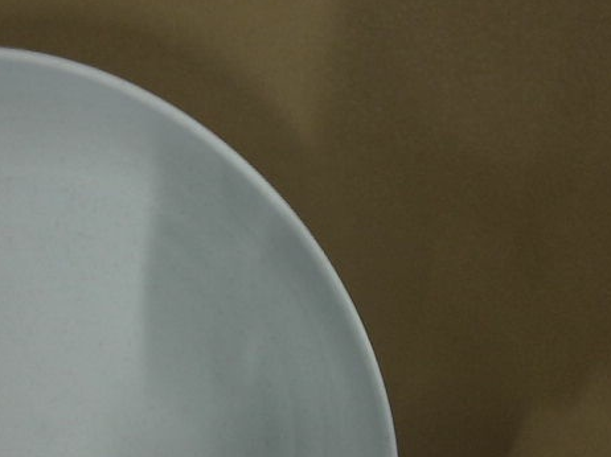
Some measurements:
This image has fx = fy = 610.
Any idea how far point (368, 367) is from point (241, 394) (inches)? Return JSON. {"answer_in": 1.8}
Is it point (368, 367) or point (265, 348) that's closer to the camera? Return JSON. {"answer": "point (368, 367)"}
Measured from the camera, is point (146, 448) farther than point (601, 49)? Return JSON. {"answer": true}
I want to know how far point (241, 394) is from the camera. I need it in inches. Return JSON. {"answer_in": 7.0}
